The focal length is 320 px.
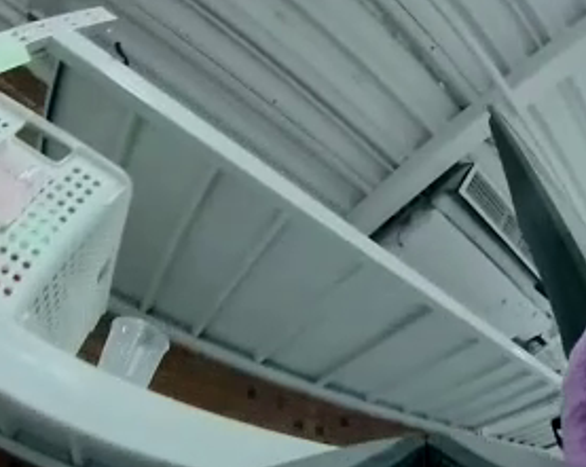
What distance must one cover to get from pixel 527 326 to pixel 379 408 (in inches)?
53.72

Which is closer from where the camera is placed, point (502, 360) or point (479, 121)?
point (502, 360)

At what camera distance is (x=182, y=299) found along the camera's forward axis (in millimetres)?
849

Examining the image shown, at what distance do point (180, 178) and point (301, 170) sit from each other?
44.70 inches

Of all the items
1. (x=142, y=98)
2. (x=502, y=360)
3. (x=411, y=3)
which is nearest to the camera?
(x=142, y=98)

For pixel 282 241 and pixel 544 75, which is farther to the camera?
pixel 544 75

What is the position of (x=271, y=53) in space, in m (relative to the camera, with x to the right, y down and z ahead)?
(-0.130, -0.787, 1.402)

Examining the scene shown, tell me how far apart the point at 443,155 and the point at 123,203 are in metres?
1.241

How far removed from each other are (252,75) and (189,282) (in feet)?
3.495

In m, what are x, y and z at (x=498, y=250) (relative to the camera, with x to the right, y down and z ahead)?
(1.060, 0.069, 1.440)

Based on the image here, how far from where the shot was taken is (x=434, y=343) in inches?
31.26

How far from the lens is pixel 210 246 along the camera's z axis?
718 millimetres

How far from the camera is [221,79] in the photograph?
1.518 meters

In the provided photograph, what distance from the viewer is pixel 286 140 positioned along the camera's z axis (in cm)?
163.2

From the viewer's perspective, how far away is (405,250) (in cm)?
146.6

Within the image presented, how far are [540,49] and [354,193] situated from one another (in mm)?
1152

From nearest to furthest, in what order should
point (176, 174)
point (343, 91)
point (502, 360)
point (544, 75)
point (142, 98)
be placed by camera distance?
point (142, 98) < point (176, 174) < point (502, 360) < point (544, 75) < point (343, 91)

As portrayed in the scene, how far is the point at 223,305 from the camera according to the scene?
83.9 cm

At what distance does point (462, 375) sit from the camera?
886 mm

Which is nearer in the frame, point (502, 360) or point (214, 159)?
point (214, 159)

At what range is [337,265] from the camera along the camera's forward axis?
666 millimetres

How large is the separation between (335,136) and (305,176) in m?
0.273

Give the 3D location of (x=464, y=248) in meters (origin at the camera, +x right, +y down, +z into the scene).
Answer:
(0.813, 0.058, 1.389)
